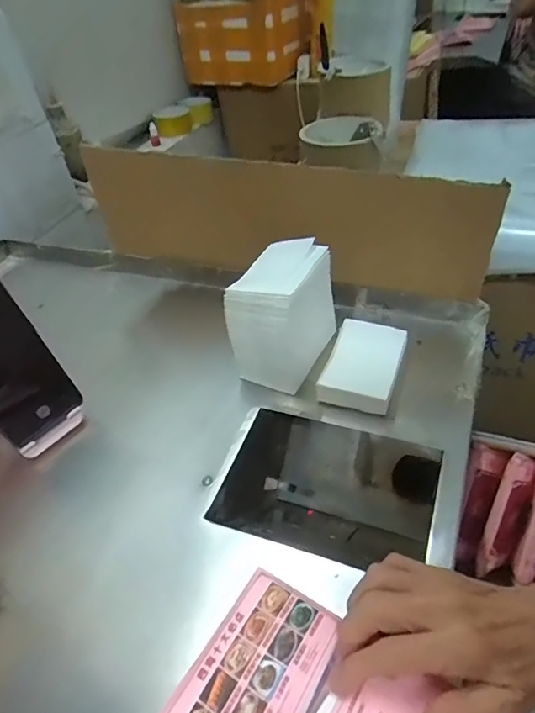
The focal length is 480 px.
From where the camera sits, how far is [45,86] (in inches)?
35.49

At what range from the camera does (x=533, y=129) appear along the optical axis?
2.130ft

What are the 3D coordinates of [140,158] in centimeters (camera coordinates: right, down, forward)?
(-14.2, -22.2, 53.3)

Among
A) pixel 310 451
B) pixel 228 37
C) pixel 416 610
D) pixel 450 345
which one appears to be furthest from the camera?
pixel 228 37

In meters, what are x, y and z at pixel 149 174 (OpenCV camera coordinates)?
(-0.135, -0.208, 0.542)

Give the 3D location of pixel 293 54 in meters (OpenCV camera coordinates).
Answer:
(0.059, -0.692, 1.087)

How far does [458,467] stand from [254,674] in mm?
226

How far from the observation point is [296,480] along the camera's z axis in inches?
22.76

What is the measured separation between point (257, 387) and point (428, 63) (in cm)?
97.8

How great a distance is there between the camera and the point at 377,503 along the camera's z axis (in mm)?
541

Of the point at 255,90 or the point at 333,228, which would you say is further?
the point at 255,90

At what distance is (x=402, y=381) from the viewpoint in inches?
18.46

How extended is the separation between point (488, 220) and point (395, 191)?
8.9cm

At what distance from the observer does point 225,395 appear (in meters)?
0.493

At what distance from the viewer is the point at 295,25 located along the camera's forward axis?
3.448 feet

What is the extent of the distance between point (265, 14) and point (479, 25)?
2.463ft

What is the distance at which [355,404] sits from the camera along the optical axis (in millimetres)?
449

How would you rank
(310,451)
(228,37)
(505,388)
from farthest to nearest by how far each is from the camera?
(228,37) → (505,388) → (310,451)

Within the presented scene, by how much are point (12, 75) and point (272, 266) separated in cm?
56.3

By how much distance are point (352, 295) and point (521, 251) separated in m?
0.188

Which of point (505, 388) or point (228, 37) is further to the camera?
point (228, 37)

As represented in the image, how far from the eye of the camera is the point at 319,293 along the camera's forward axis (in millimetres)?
471

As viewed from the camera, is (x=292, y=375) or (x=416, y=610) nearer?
(x=416, y=610)
